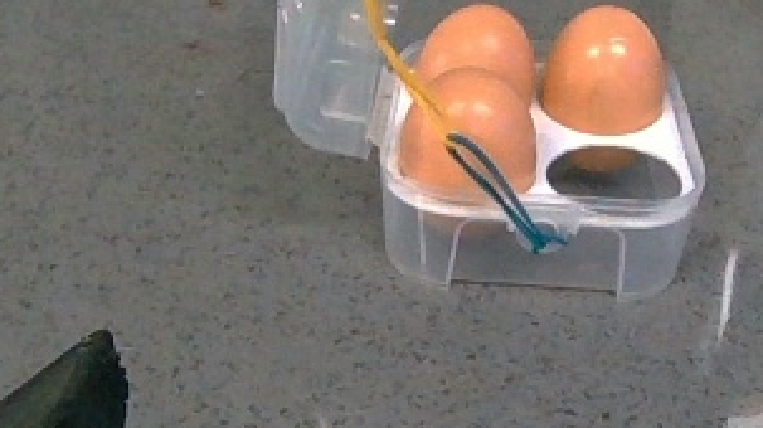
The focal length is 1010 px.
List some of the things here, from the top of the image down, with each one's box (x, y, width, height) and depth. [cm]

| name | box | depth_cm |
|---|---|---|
| brown egg | [415, 3, 121, 100] | 33.0 |
| brown egg | [541, 5, 124, 166] | 31.7 |
| brown egg | [398, 68, 138, 133] | 29.0 |
| clear plastic egg carton | [370, 70, 335, 230] | 29.3 |

